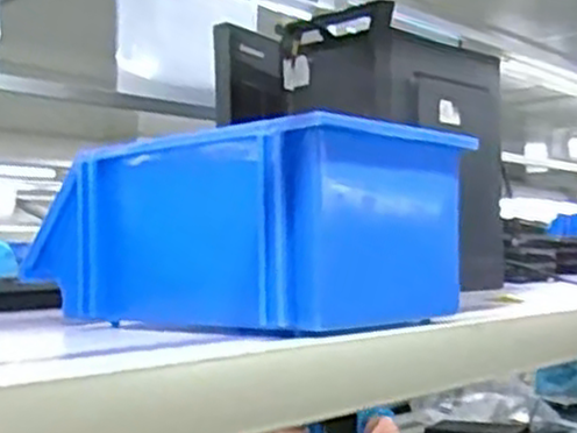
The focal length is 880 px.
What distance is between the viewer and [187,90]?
4.828ft

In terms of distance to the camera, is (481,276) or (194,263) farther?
(481,276)

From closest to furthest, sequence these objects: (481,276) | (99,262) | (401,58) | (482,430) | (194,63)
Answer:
(99,262), (401,58), (481,276), (194,63), (482,430)

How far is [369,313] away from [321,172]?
0.361ft

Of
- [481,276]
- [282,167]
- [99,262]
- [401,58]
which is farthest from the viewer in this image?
[481,276]

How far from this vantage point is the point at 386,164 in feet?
2.061

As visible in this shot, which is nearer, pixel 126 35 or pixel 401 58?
pixel 401 58

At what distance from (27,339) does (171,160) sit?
193 millimetres

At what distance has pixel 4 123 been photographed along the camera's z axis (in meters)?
1.558

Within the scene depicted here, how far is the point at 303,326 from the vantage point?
0.571 metres

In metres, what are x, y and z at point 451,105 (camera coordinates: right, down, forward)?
(0.230, -0.157, 1.244)

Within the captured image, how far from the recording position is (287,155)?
572 millimetres

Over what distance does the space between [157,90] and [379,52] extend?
0.445 m

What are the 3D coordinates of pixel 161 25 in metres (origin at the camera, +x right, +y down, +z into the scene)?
(-0.206, -0.309, 1.412)

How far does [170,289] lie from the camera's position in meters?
0.761

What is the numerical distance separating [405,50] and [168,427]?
0.801 metres

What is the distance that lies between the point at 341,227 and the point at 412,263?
9.1cm

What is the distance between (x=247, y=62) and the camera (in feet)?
4.181

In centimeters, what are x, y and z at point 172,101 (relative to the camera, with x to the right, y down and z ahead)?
(-19.5, -19.3, 146.9)

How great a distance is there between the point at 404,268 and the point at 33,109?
3.688ft

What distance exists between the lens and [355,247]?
1.979 ft

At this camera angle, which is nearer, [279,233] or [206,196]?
[279,233]

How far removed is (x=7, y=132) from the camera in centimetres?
157.7
